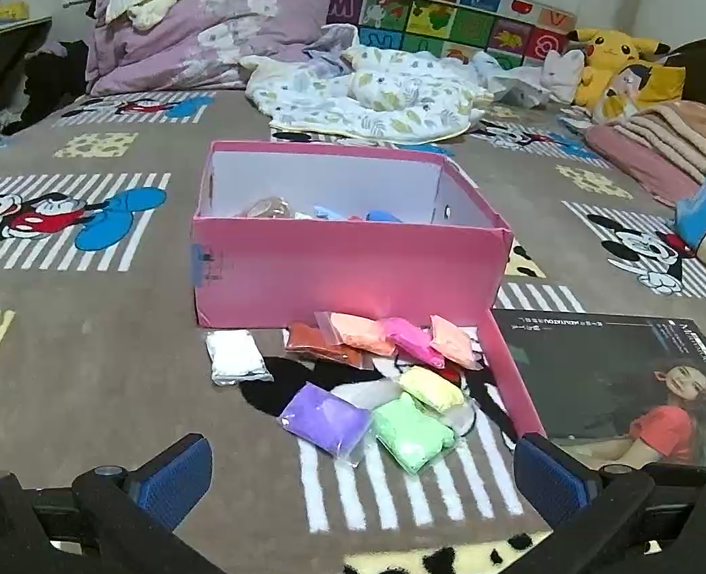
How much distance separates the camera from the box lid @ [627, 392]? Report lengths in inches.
15.6 inches
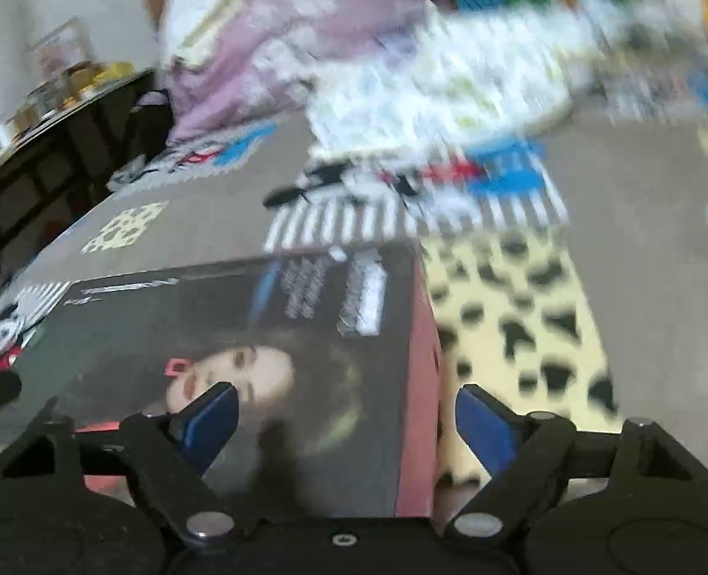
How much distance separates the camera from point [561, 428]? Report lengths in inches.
3.4 inches
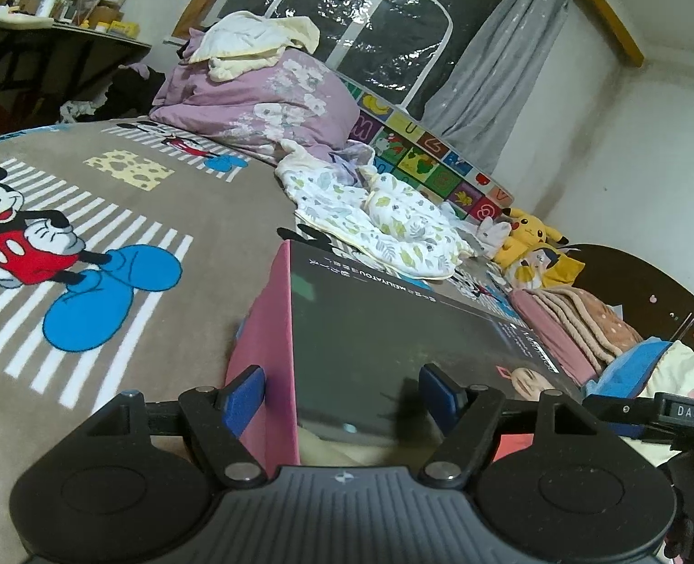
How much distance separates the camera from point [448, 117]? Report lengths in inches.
58.7 inches
